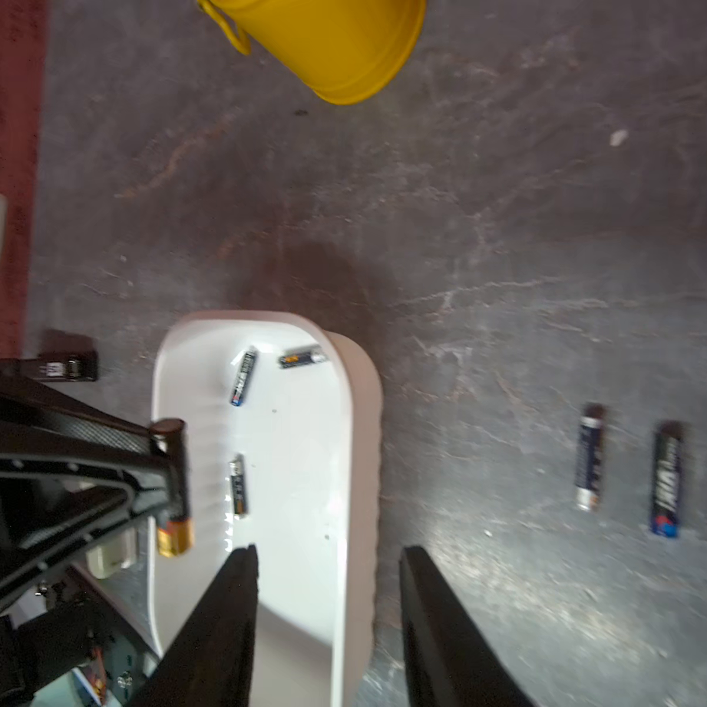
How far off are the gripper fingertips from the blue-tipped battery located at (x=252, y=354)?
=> I estimate 23.0 cm.
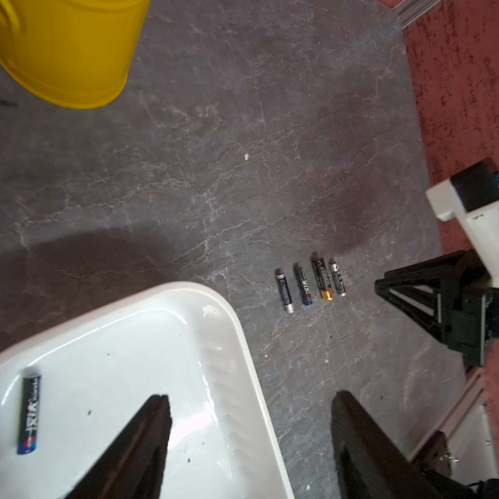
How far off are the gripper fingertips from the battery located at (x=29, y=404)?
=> I estimate 16.5 cm.
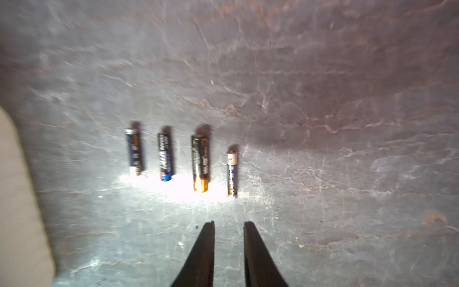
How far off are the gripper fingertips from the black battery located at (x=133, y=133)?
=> I estimate 11.1 cm.
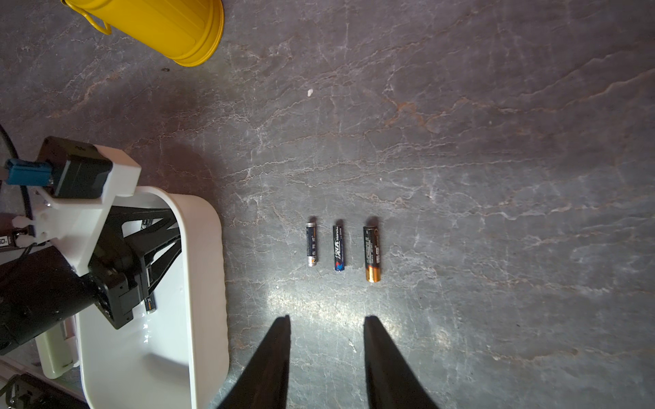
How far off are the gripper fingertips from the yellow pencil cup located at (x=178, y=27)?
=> I estimate 29.0 cm.
